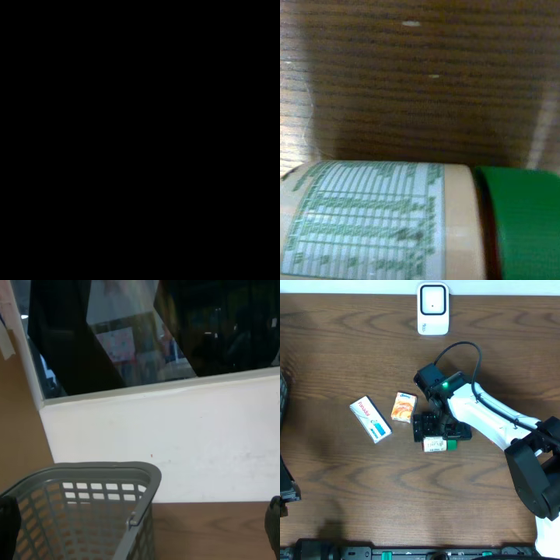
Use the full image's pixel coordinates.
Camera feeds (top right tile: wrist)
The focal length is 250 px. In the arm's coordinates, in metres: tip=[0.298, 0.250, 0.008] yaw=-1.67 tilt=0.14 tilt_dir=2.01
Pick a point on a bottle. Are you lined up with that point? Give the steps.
Bottle: at (391, 226)
Where the gripper would land: (410, 195)
Offset right in the picture ≈ 0.001 m
Offset up in the picture ≈ 0.031 m (measured in the arm's xy plane; from this camera angle, the point appears below the landing spot)
Picture right, in the arm's axes = (cos(yaw), sin(yaw)) = (cos(-1.67), sin(-1.67)) = (-0.099, -0.995)
Picture up, in the arm's axes = (-sin(yaw), cos(yaw)) = (0.995, -0.099)
Move = offset right × picture right + offset up × picture up = 0.001 × (-0.099, -0.995) + 0.031 × (0.995, -0.099) = (0.031, -0.004) m
Goal = tip + move = (0.298, 0.250) + (0.031, -0.004) = (0.329, 0.246) m
Distance to move = √(0.031² + (-0.004)²) = 0.031 m
Lined up (within 0.02 m)? 0.031 ≥ 0.02, so no
